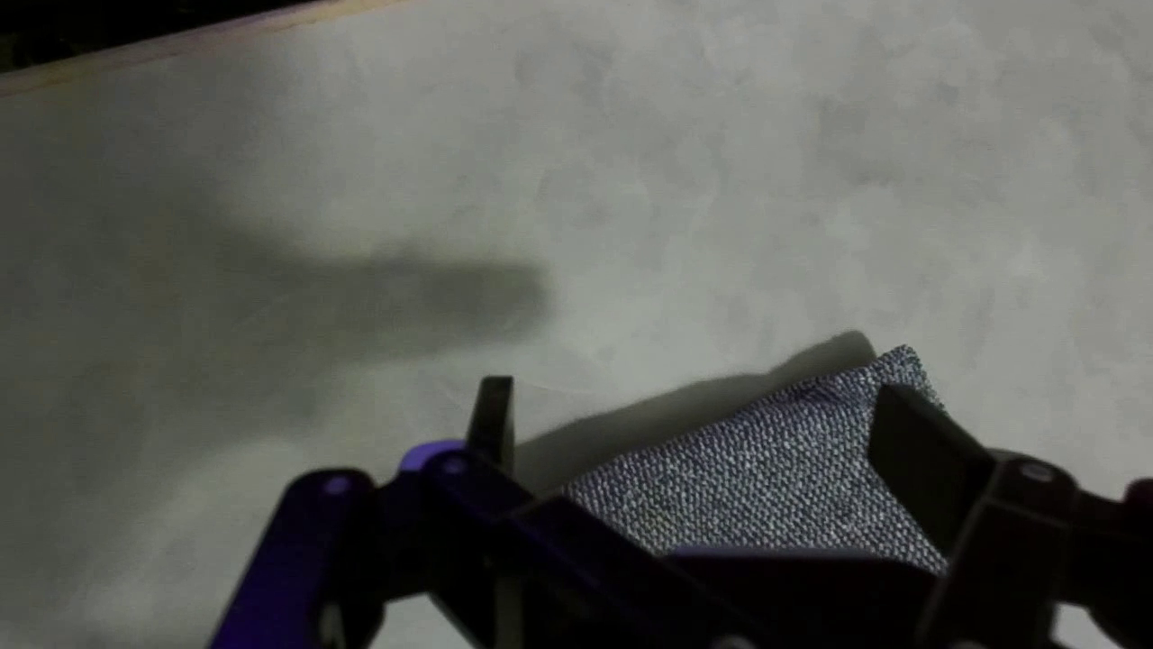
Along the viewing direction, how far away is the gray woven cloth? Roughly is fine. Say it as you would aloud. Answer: twenty-six centimetres
